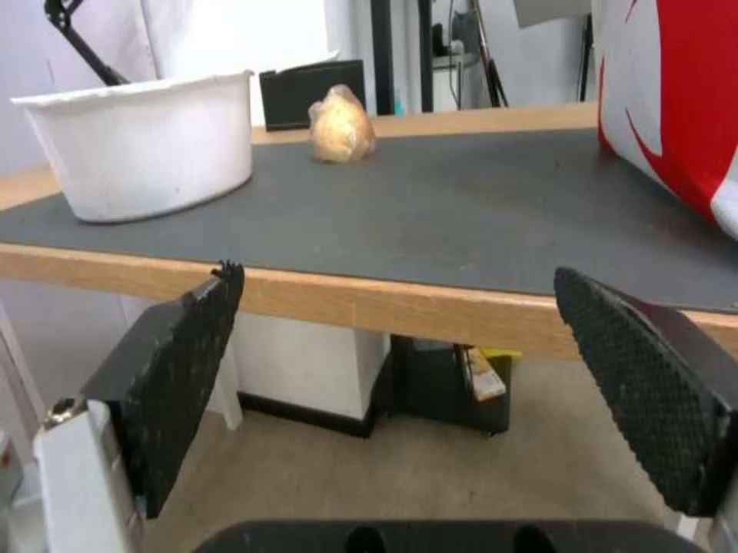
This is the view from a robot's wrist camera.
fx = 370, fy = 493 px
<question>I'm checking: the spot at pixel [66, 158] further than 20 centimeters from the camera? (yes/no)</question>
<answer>yes</answer>
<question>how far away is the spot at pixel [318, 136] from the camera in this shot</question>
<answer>47.8 centimeters</answer>
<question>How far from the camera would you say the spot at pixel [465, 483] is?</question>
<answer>111.0 centimeters</answer>
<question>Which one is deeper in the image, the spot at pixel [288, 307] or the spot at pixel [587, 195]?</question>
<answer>the spot at pixel [587, 195]</answer>
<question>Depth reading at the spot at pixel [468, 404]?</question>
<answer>123.8 centimeters</answer>
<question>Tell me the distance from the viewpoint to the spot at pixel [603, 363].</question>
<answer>10.0 centimeters</answer>
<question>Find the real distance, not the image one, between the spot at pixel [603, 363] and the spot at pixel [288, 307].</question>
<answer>18.9 centimeters</answer>
